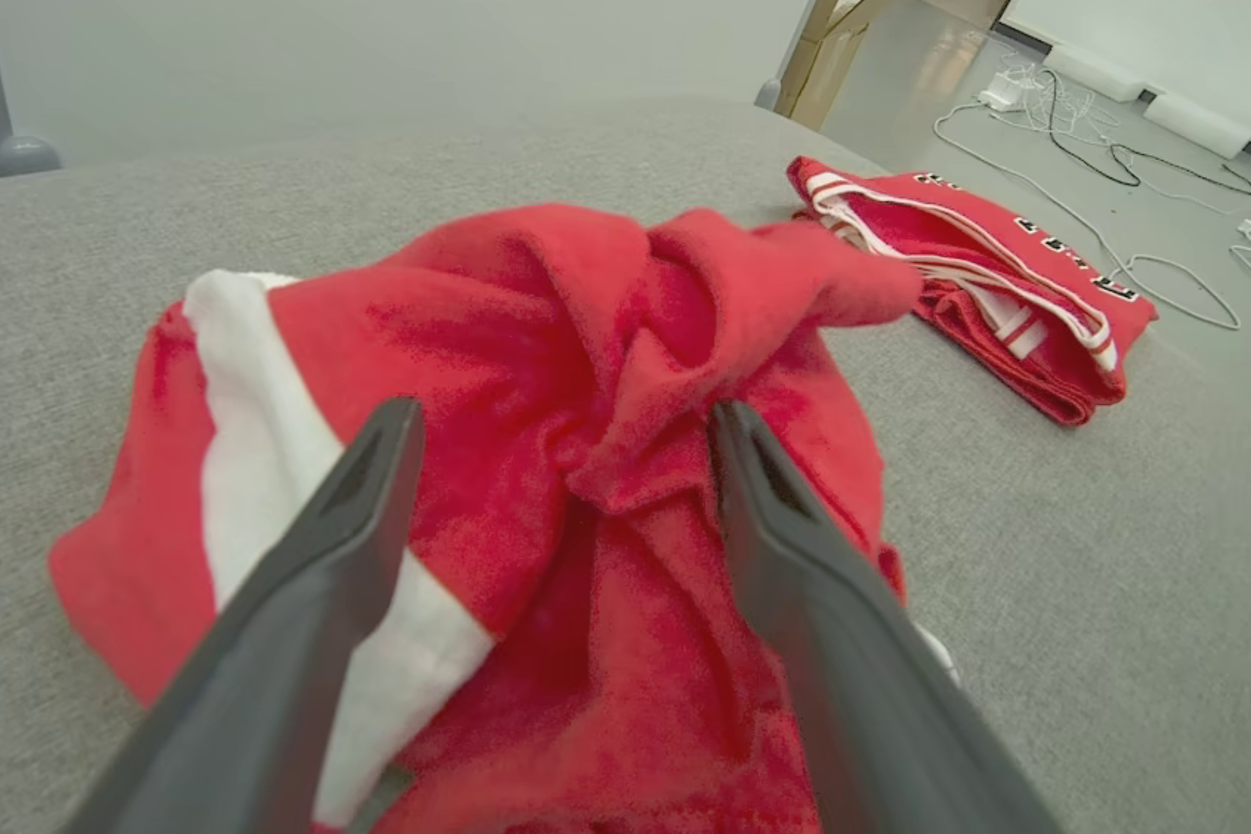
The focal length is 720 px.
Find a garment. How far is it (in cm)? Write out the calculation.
Location: (1019, 300)
Edges: (800, 158), (1122, 373)
Span in the image = sqrt((1122 - 800)**2 + (373 - 158)**2) = 387 px
Real span ~ 16.9 cm
Depth = focal length * real span / span in the image = 720 * 16.9 / 387 = 31.4 cm
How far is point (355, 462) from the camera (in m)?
0.089
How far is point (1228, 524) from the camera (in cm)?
29.5
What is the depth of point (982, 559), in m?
0.229
